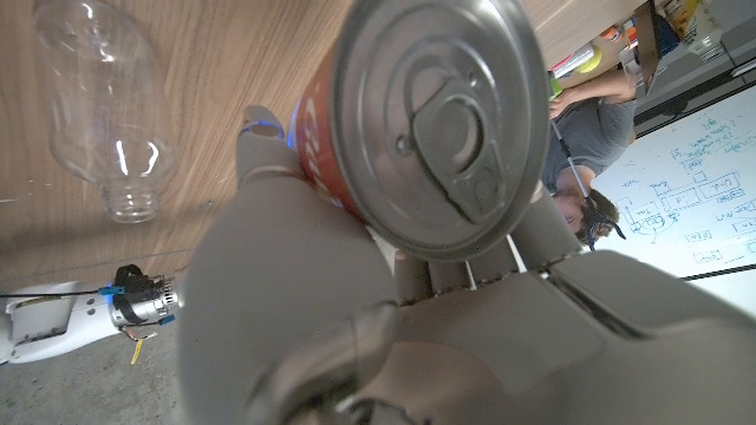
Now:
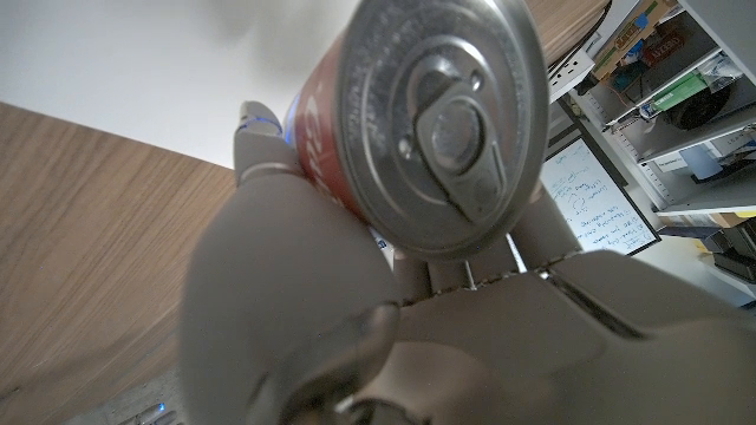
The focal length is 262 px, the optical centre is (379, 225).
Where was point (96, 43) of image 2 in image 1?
out of view
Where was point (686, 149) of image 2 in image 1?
out of view
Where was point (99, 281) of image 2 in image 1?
[264, 88]
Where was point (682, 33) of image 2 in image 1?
out of view
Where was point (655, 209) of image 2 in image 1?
out of view
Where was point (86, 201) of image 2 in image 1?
out of view
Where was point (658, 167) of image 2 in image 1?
out of view
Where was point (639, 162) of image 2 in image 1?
out of view
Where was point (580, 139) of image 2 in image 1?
out of view
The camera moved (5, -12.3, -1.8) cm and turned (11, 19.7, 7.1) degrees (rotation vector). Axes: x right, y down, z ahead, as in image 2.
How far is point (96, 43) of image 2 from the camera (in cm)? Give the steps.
Same point in image 1: out of view, so can't triangulate
Estimated depth ≈ 11.0 cm
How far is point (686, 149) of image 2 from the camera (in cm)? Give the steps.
Same point in image 1: out of view, so can't triangulate
Estimated depth ≈ 141.6 cm
